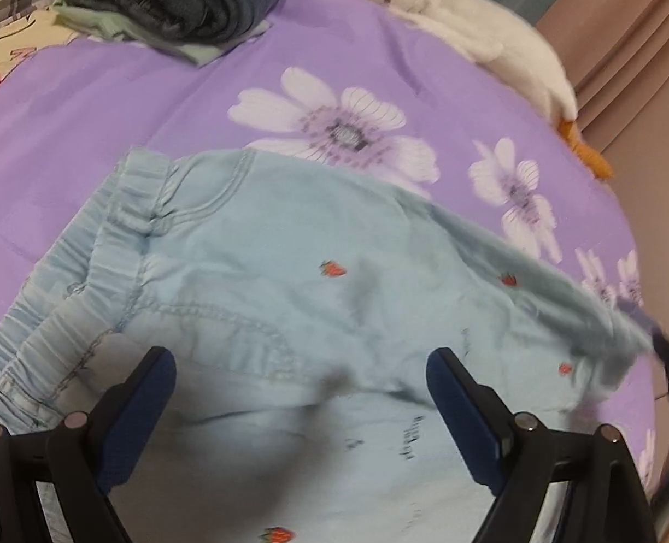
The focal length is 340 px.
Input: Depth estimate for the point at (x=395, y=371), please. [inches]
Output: Approx. 8.0 inches
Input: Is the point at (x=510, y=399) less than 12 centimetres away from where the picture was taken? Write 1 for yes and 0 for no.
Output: 0
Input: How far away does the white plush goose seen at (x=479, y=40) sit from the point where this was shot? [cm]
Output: Approx. 55.0 centimetres
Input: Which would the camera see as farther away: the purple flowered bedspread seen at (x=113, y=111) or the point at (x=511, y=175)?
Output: The point at (x=511, y=175)
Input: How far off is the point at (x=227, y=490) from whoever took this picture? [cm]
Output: Approx. 13.4 centimetres
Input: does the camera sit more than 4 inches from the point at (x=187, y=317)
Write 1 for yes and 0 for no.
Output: 1
